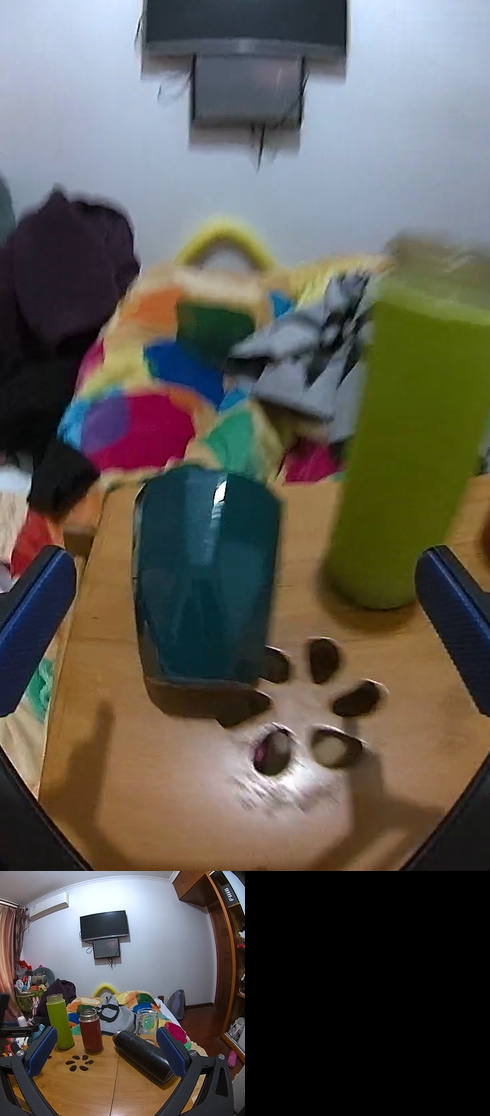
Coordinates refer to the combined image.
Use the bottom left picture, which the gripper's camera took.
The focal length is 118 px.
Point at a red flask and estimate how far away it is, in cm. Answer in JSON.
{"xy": [90, 1030], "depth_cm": 31.6}
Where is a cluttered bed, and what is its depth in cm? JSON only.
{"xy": [127, 1002], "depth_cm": 100.9}
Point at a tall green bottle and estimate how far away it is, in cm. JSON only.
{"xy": [60, 1023], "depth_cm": 33.7}
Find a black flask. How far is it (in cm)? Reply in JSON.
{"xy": [143, 1056], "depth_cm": 22.9}
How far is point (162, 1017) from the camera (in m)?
0.68
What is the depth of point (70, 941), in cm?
177.8
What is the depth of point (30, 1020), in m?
1.02
